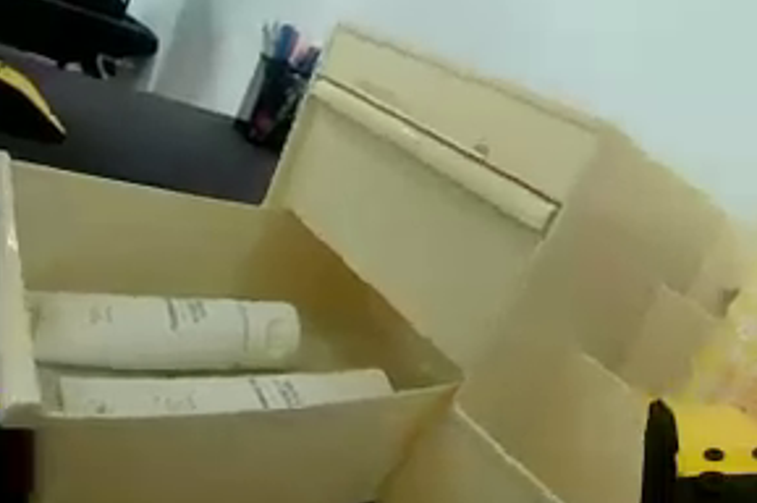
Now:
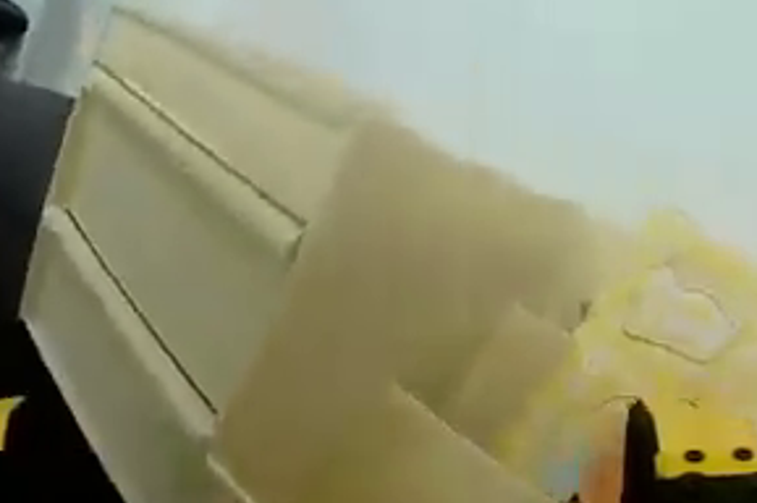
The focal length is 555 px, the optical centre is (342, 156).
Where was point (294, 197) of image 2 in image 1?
[547, 184]
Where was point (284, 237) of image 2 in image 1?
[538, 215]
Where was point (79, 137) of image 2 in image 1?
[301, 140]
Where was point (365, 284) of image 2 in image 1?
[584, 255]
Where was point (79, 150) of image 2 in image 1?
[300, 152]
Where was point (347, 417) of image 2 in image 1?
[547, 380]
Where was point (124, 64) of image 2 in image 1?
[350, 74]
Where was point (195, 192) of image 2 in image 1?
[443, 183]
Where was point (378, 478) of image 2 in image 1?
[565, 437]
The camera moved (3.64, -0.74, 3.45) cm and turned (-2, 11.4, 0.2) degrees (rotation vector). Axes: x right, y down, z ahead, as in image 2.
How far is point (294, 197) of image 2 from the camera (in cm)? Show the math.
Same point in image 1: (547, 184)
Lens distortion: too large to triangulate
Depth ~ 12.2 cm
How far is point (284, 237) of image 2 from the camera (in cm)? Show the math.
Same point in image 1: (538, 215)
Lens distortion: too large to triangulate
Depth ~ 12.2 cm
